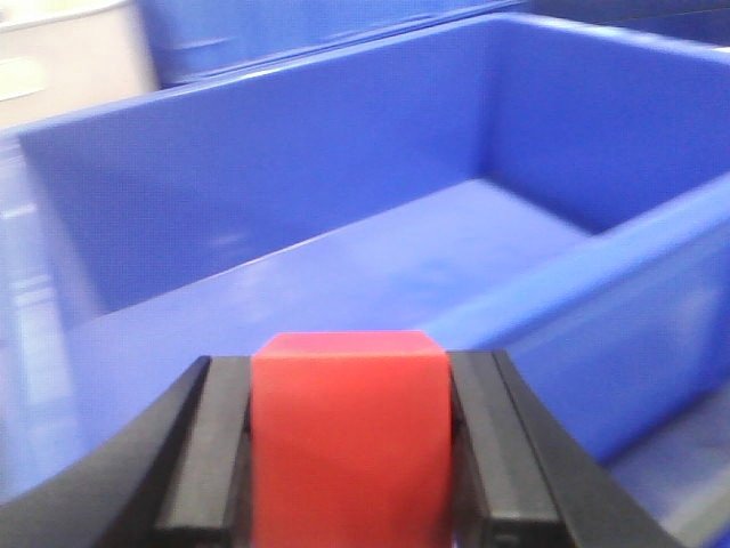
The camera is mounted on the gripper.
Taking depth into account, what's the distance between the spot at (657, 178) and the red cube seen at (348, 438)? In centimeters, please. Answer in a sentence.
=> I'd say 44.6 cm.
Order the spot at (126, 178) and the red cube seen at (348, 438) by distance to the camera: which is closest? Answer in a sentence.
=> The red cube seen at (348, 438) is in front.
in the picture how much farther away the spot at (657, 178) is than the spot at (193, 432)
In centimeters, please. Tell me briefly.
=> 36.6 cm farther.
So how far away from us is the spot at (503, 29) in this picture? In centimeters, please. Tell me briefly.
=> Roughly 54.4 cm.
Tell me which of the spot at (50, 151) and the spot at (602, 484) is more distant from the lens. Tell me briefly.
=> The spot at (50, 151), by depth.
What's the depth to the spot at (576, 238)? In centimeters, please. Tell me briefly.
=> 50.7 cm, roughly.
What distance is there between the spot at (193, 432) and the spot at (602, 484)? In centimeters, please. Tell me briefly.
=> roughly 5.9 cm
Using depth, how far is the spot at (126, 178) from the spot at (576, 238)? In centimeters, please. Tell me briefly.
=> Best guess: 38.4 cm.
